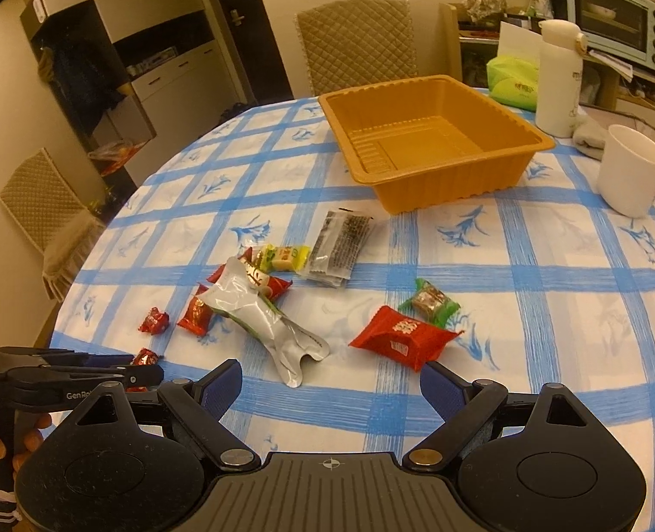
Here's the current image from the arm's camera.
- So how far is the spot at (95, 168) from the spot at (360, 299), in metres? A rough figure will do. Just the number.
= 2.51
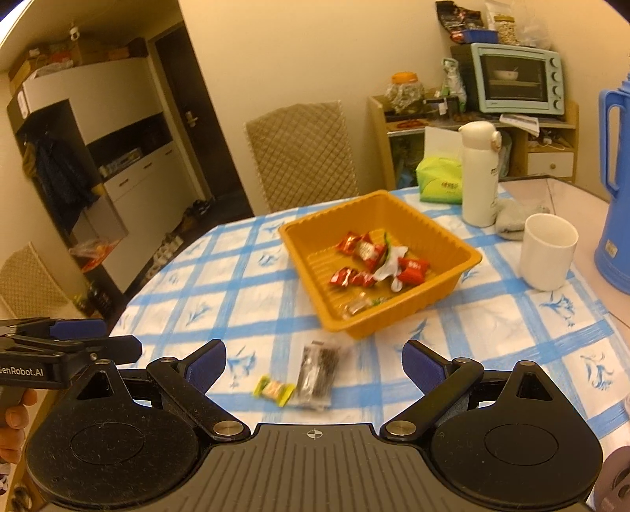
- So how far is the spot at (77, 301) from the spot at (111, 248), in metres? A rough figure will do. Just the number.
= 0.52
